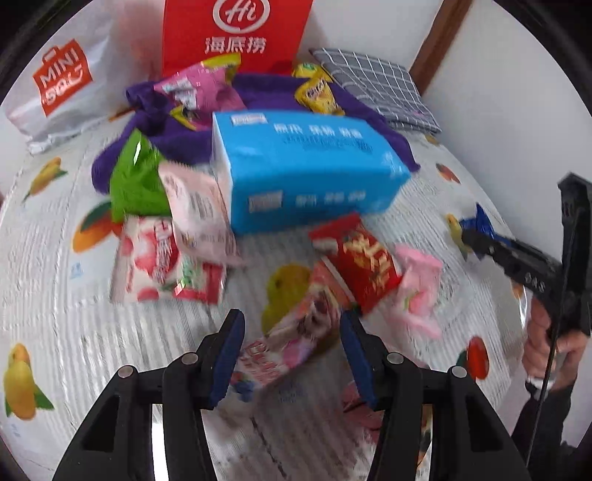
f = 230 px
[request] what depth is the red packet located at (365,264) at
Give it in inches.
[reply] 5.8 in
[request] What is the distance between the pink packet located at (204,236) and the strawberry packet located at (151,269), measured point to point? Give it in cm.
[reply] 3.9 cm
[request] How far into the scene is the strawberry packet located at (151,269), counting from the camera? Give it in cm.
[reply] 11.6 cm
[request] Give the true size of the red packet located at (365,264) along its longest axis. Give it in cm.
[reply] 6.5 cm
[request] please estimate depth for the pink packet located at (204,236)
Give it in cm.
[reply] 12.5 cm
